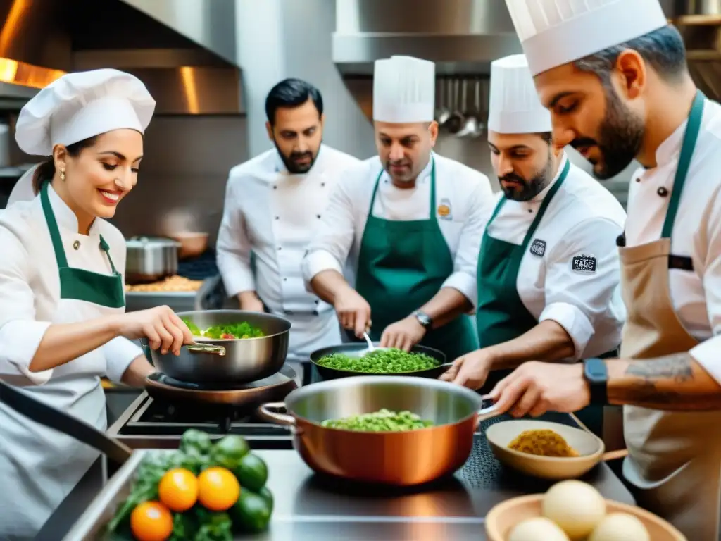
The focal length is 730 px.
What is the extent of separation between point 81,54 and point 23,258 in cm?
268

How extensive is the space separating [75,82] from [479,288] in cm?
129

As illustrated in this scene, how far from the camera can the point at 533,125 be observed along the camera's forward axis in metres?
2.04

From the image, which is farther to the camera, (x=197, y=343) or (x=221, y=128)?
(x=221, y=128)

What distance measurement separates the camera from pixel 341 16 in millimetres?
3021

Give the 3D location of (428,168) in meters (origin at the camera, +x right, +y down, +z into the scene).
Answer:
(0.26, -0.39, 2.79)

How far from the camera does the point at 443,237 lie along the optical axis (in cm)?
268

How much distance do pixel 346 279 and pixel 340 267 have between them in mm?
137

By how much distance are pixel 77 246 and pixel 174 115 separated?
2496 mm

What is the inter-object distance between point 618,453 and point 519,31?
0.86 meters

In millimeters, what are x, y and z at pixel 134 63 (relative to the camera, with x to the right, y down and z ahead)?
(-1221, -1115, 3918)

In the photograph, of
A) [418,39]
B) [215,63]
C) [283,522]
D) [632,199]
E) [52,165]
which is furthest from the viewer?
[215,63]

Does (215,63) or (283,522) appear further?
(215,63)

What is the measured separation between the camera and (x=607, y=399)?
1.20 metres

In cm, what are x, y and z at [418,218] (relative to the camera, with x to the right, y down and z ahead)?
(21, -19, 269)

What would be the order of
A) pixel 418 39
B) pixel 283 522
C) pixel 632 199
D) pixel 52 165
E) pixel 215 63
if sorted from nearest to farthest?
pixel 283 522 → pixel 632 199 → pixel 52 165 → pixel 418 39 → pixel 215 63

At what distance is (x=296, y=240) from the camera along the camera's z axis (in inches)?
135

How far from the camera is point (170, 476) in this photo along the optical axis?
1.03 m

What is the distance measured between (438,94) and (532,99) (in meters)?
1.87

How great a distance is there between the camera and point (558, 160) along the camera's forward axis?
82.5 inches

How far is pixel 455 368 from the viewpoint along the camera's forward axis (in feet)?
5.38

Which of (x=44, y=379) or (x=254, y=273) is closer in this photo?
(x=44, y=379)

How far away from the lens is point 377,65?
8.91ft
